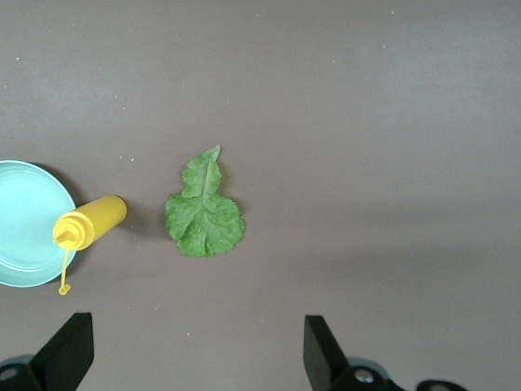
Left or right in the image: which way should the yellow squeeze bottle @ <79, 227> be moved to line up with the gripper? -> Right.
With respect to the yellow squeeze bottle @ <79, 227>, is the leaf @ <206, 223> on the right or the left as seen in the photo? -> Right.
